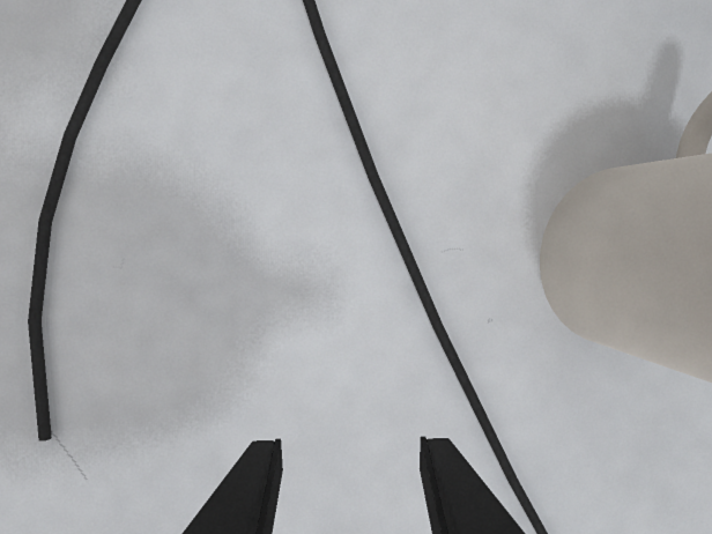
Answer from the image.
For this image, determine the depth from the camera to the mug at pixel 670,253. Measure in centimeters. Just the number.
16.0
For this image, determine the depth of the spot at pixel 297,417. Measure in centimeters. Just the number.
21.5
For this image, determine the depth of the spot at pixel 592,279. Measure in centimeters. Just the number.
19.6
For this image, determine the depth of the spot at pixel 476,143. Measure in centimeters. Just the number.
22.0
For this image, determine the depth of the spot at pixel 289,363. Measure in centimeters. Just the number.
21.2
